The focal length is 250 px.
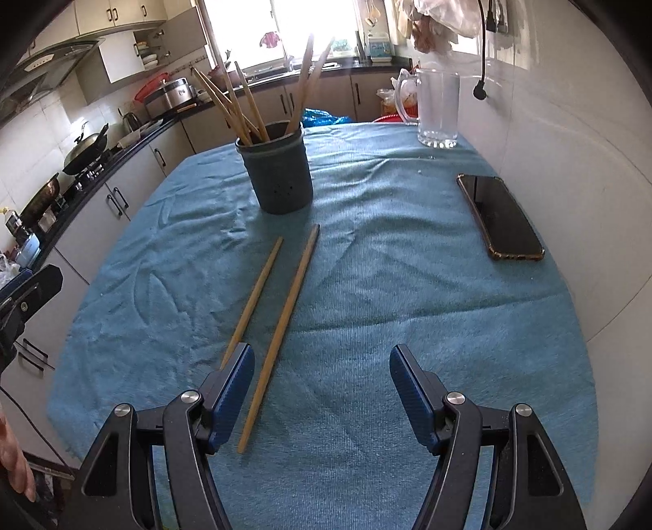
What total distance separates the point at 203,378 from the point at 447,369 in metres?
0.20

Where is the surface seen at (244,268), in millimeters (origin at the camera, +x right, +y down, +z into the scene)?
(-84, -15, 265)

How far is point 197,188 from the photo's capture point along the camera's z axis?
1.379 feet

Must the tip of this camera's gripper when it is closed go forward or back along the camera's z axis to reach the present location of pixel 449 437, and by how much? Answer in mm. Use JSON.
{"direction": "back", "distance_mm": 70}

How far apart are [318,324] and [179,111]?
1.72m

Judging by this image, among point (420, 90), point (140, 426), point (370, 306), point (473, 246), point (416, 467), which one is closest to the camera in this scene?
point (140, 426)

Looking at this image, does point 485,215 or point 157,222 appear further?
point 157,222

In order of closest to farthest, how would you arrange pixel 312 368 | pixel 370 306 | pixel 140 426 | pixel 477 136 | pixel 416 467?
pixel 140 426
pixel 416 467
pixel 312 368
pixel 370 306
pixel 477 136

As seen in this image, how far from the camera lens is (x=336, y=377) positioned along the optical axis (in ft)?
0.59

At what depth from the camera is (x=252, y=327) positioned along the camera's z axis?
0.716ft

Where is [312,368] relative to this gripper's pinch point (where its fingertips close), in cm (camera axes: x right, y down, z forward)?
(-0.8, 3.1, 5.8)

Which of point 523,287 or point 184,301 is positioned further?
point 184,301

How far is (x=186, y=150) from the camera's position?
1318 mm

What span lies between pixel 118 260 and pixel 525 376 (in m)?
0.57

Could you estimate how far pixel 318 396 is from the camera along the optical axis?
17.2cm

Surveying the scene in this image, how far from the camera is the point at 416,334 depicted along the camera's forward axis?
0.19 metres

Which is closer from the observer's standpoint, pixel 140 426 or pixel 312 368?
pixel 140 426

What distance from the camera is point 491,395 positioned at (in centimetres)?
14.3

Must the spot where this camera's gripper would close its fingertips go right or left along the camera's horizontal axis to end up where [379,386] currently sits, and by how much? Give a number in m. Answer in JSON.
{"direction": "right", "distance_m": 0.041}

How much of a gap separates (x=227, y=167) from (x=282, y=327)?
0.40m

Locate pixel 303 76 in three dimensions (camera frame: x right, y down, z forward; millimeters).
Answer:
(-20, -226, 207)

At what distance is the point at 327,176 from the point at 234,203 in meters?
0.15

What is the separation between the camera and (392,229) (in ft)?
0.87

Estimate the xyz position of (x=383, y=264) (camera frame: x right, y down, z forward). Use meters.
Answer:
(0.060, -0.017, 0.238)

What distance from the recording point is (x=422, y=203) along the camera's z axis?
28.7 centimetres

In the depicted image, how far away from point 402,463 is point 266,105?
1597 mm

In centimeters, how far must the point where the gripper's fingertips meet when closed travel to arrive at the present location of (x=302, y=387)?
6.7
